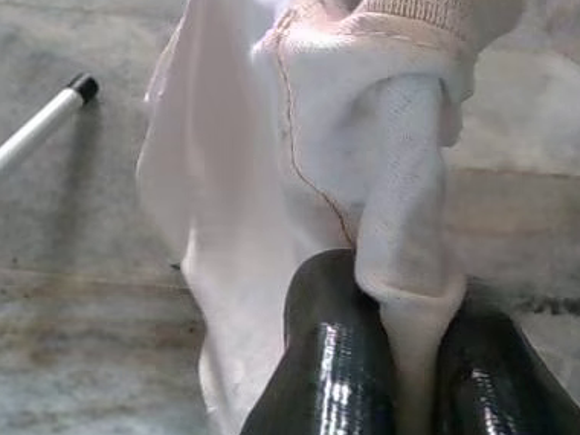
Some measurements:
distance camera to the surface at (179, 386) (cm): 66.1
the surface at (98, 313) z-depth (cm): 68.1
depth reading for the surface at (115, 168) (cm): 71.7
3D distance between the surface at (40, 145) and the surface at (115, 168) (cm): 8.9
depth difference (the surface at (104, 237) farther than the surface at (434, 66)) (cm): 63.0
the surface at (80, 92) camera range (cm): 72.0
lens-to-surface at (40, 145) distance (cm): 72.7
